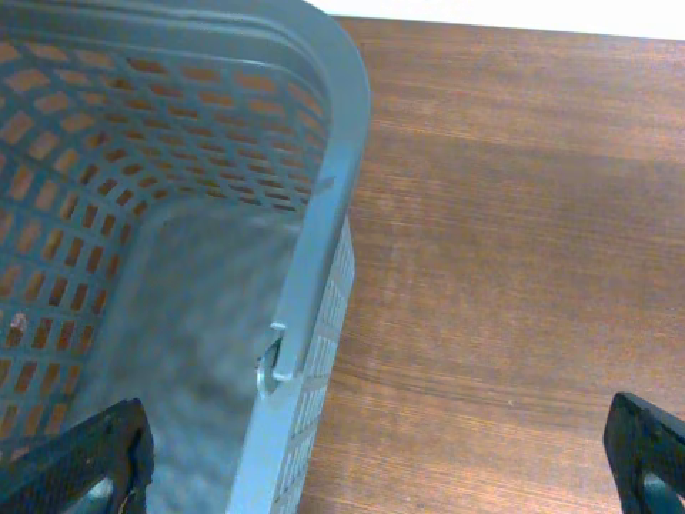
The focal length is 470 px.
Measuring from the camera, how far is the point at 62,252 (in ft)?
1.36

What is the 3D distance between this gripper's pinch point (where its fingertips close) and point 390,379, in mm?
361

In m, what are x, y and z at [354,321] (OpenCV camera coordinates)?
(0.013, 0.065, 0.465)

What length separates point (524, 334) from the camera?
1.414ft

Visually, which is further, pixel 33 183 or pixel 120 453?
pixel 33 183

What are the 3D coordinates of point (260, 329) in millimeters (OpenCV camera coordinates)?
(-77, 68, 449)

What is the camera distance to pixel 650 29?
0.48 m

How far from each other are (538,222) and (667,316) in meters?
0.15

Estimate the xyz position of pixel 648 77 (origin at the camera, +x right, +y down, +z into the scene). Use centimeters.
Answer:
(33.2, -19.5, 47.3)

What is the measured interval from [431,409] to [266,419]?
0.936 ft

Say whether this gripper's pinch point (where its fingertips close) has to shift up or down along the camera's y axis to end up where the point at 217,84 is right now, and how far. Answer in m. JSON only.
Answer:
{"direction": "up", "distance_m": 0.136}

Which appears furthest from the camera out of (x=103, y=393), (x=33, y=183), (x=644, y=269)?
(x=103, y=393)

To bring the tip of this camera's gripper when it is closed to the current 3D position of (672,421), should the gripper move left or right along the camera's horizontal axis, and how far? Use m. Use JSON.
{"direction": "right", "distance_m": 0.050}

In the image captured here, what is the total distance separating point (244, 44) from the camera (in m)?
0.24

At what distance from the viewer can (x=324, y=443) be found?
44.1 cm

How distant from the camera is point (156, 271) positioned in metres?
0.49

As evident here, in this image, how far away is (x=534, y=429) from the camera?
408mm

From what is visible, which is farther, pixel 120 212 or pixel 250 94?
pixel 120 212

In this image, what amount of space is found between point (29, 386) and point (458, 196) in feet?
1.40

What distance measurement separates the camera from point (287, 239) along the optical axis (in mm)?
469

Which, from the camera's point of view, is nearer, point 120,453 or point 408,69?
point 120,453

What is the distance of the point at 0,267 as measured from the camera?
365 mm

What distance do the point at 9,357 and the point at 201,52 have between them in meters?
0.29

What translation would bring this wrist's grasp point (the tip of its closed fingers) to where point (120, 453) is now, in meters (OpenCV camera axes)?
(-0.048, 0.003, -0.006)

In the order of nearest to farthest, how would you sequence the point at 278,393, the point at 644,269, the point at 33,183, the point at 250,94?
1. the point at 278,393
2. the point at 250,94
3. the point at 33,183
4. the point at 644,269

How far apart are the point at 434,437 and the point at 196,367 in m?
0.23

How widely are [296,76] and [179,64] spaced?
0.08 metres
